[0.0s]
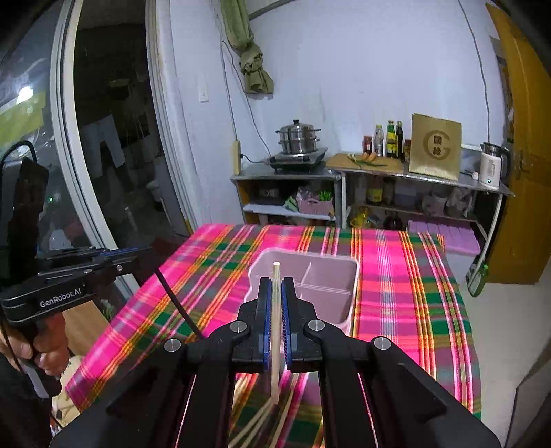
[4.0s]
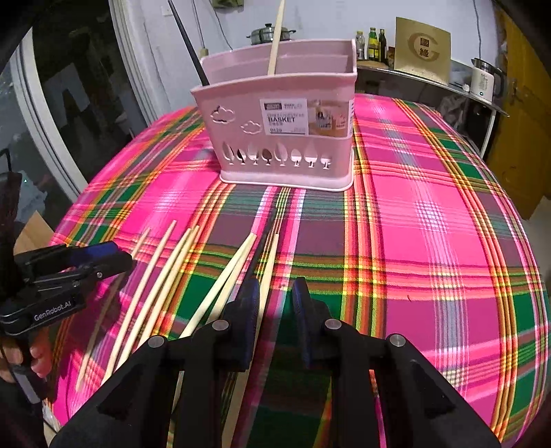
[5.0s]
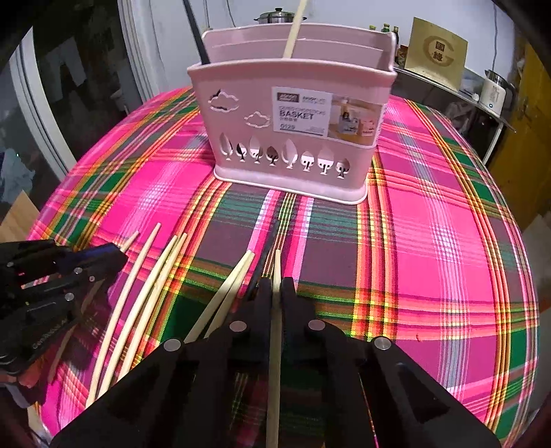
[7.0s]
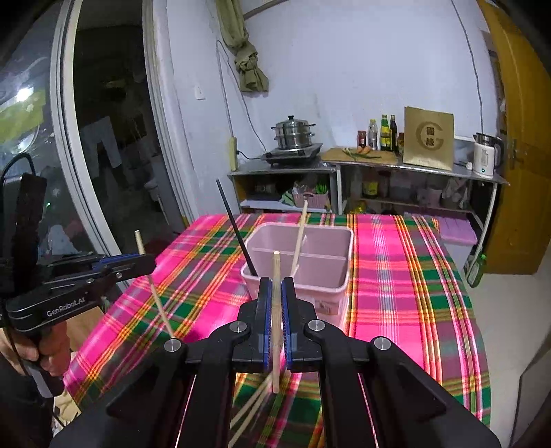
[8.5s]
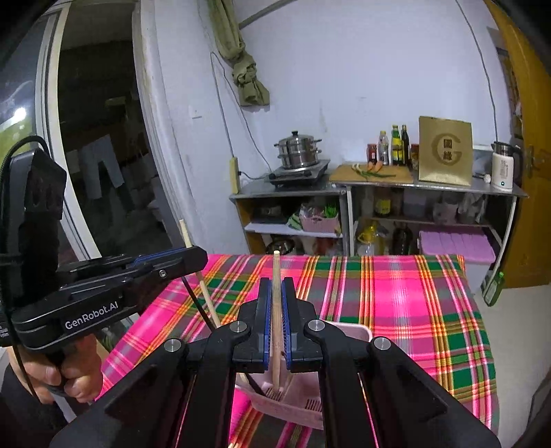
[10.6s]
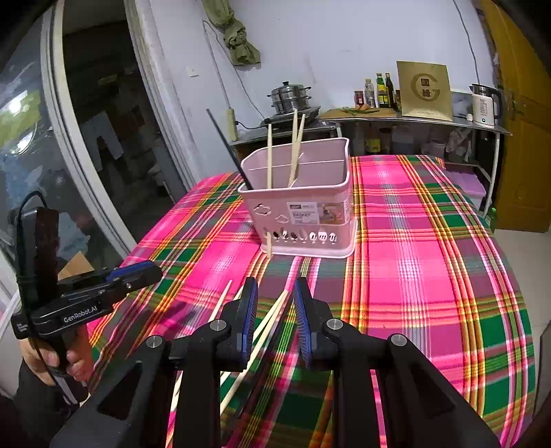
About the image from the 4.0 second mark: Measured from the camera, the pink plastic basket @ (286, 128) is 161 mm away.
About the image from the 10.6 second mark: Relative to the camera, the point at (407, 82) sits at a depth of 703 mm.
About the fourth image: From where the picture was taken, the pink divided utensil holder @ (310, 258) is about 283 mm away.
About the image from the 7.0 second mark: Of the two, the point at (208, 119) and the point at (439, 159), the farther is the point at (208, 119).
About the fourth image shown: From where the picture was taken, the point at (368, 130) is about 1260 mm away.
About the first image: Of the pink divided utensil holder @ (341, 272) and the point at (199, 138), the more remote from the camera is the point at (199, 138).
